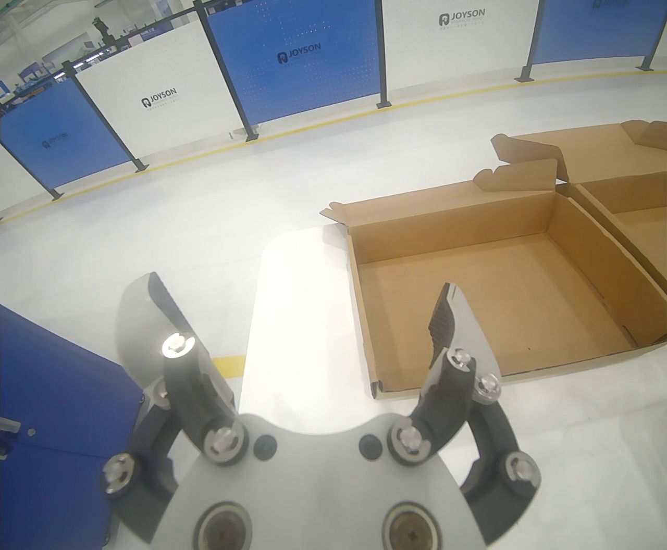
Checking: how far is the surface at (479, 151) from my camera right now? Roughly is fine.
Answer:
around 1.8 m
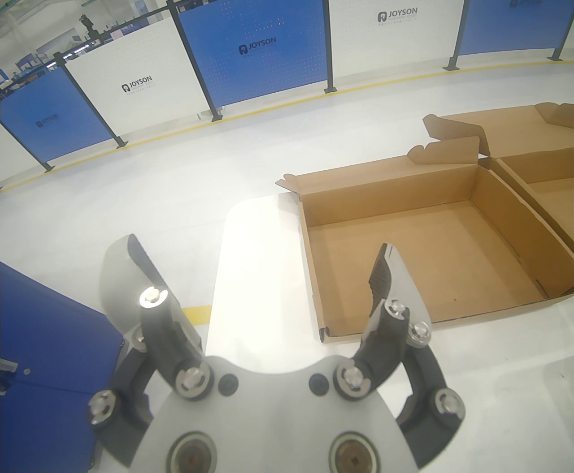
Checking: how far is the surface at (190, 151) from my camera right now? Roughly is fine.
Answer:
around 2.4 m
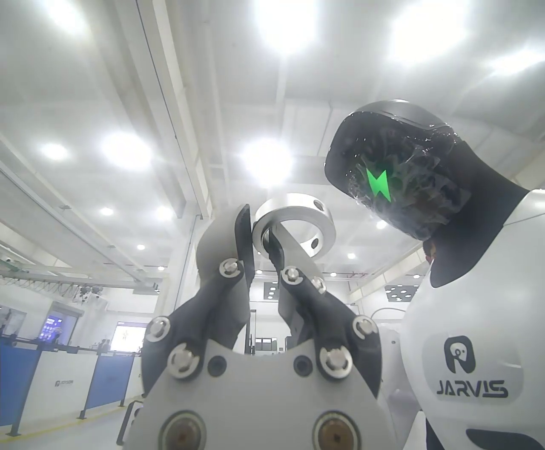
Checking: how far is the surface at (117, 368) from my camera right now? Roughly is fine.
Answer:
around 3.8 m
